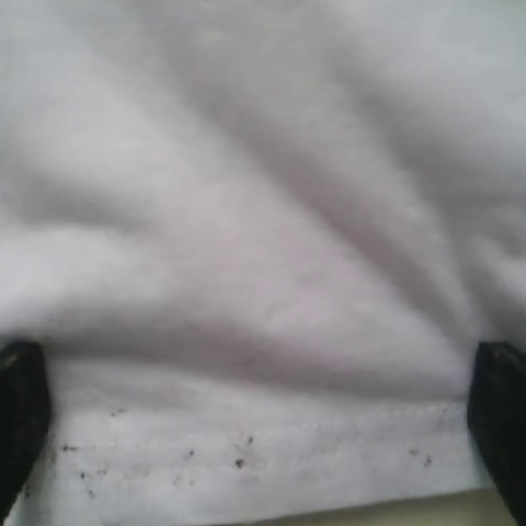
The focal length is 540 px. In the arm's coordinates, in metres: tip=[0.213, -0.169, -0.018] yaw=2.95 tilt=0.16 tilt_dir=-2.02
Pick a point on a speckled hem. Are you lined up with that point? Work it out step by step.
Speckled hem: at (256, 448)
Where the gripper would land: (261, 382)
Error right in the image ≈ -0.001 m
Error up in the image ≈ -0.014 m
Image right, in the arm's axes = (cos(yaw), sin(yaw)) = (cos(2.95), sin(2.95)) = (-0.982, 0.190)
Image up, in the arm's axes = (-sin(yaw), cos(yaw)) = (-0.190, -0.982)
Move = error right · image right + error up · image up = -0.001 · (-0.982, 0.190) + (-0.014) · (-0.190, -0.982) = (0.004, 0.014) m
Target = tip + move = (0.213, -0.169) + (0.004, 0.014) = (0.217, -0.155) m
Distance to move = √(0.004² + 0.014²) = 0.015 m
Lined up (within 0.02 m)? 0.015 < 0.02, so yes
